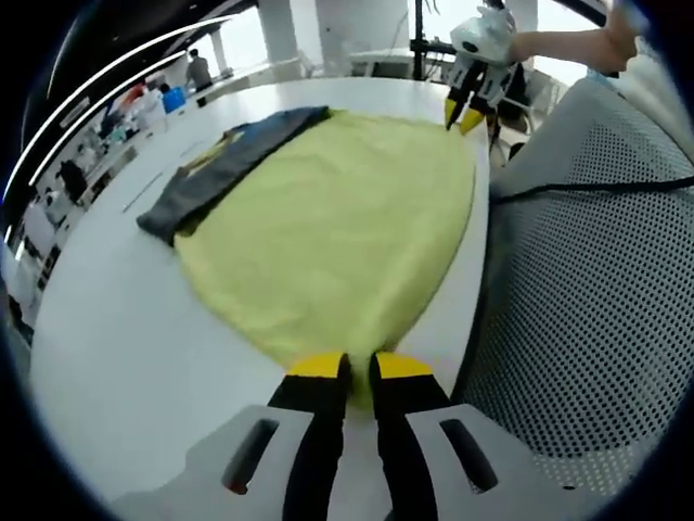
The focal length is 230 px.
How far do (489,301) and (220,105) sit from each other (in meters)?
1.02

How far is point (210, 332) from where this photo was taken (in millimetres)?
133

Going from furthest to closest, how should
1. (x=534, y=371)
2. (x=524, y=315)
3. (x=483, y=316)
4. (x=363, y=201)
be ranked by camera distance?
1. (x=363, y=201)
2. (x=483, y=316)
3. (x=524, y=315)
4. (x=534, y=371)

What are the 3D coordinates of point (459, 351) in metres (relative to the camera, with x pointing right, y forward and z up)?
(0.060, 0.117, -0.056)

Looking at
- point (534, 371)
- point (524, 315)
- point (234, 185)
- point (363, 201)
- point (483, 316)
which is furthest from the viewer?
point (234, 185)

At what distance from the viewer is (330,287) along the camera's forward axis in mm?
145

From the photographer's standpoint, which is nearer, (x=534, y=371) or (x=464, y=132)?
(x=534, y=371)

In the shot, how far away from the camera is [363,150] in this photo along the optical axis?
0.810ft

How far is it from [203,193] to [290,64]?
3.46 metres

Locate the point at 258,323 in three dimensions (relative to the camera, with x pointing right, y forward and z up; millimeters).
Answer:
(-63, 133, -43)

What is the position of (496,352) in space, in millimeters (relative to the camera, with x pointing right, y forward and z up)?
(86, 114, -59)

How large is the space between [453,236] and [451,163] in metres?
0.11

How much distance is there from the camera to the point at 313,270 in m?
0.15

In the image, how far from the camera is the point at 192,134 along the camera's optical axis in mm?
462

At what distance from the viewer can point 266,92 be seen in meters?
0.61

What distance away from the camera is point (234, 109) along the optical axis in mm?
530

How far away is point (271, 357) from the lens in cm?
12.2

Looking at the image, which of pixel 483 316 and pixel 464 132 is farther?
pixel 464 132

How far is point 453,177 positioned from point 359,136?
0.14 metres

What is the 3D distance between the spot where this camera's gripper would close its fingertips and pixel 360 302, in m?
0.03

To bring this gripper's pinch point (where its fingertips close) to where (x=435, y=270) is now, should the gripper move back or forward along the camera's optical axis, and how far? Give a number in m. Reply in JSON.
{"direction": "forward", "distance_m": 0.024}

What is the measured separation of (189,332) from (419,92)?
594 mm

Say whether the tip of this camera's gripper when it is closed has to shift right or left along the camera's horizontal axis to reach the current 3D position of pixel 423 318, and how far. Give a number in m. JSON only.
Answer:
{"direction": "right", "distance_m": 0.043}

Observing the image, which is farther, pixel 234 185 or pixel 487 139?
pixel 487 139

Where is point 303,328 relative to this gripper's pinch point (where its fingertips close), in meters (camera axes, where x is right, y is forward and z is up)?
(-0.030, 0.006, 0.007)

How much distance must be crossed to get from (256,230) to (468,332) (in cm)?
17.9

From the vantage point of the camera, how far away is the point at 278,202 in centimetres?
20.3
